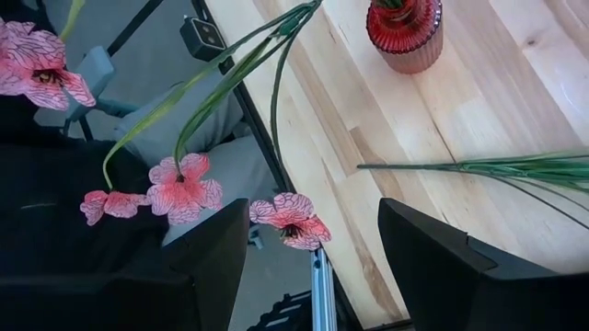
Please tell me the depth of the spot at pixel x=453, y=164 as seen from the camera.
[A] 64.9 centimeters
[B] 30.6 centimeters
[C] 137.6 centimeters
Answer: B
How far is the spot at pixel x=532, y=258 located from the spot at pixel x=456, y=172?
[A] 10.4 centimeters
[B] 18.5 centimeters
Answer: A
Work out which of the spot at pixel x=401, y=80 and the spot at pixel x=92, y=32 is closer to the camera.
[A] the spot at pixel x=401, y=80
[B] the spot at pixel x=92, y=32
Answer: A
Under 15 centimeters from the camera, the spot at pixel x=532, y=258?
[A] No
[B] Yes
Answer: A
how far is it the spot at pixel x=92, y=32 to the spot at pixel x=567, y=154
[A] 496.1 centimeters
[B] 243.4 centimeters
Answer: B
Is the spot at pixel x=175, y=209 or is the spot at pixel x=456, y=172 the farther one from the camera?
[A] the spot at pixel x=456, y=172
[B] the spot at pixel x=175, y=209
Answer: A
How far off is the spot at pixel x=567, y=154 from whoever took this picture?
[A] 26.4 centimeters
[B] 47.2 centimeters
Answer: A
